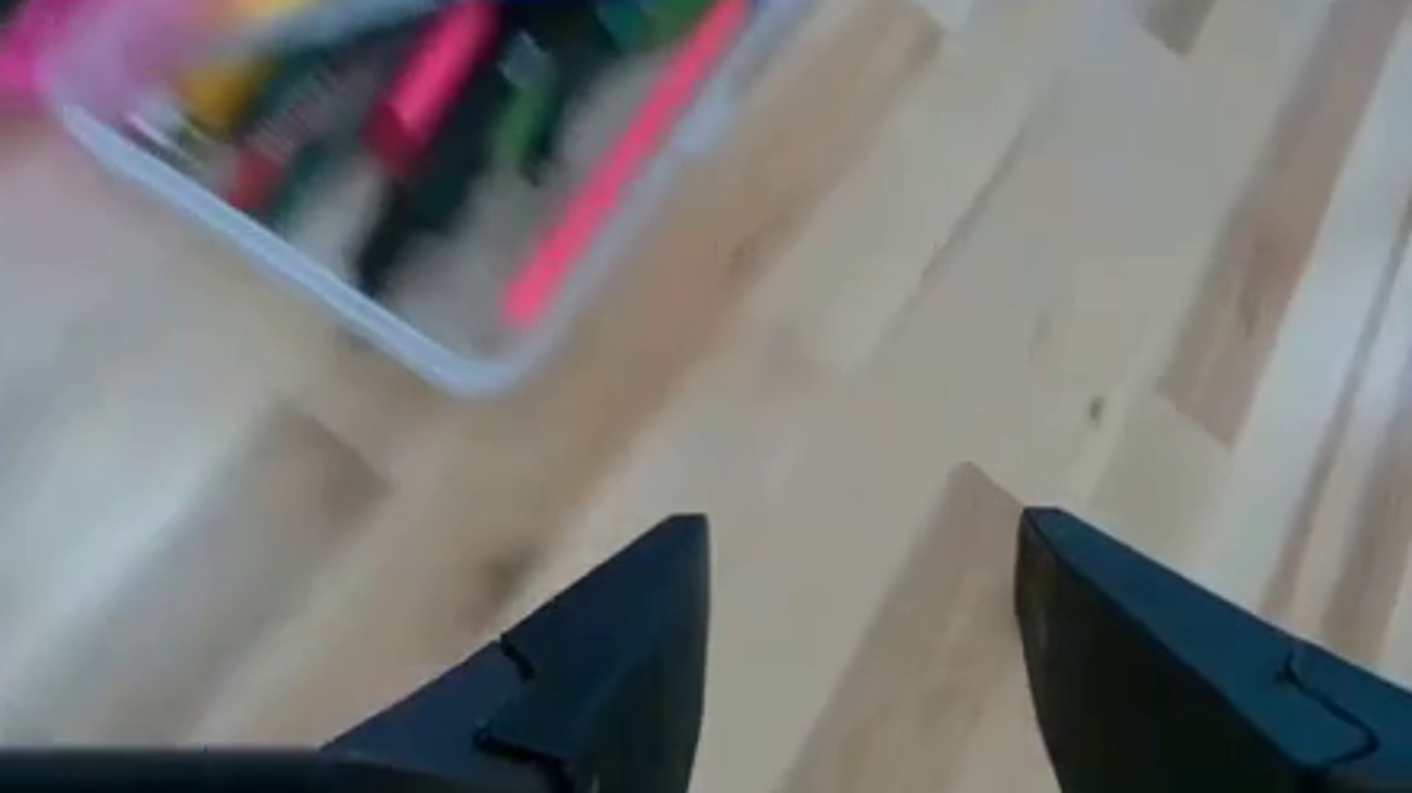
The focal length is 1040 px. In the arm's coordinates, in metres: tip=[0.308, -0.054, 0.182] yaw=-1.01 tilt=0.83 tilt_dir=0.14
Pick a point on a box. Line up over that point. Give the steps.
Box: at (435, 103)
Where the gripper would land: (527, 708)
Offset right in the image ≈ -0.045 m
Offset up in the image ≈ 0.162 m
Image right, in the arm's axes = (cos(yaw), sin(yaw)) = (cos(-1.01), sin(-1.01)) = (0.532, -0.847)
Image up, in the arm's axes = (-sin(yaw), cos(yaw)) = (0.847, 0.532)
Move = offset right · image right + offset up · image up = -0.045 · (0.532, -0.847) + 0.162 · (0.847, 0.532) = (0.113, 0.124) m
Goal = tip + move = (0.308, -0.054) + (0.113, 0.124) = (0.421, 0.070) m
Length of the move = √(0.113² + 0.124²) = 0.168 m
Lined up to begin with (within 0.02 m)? 0.168 ≥ 0.02, so no
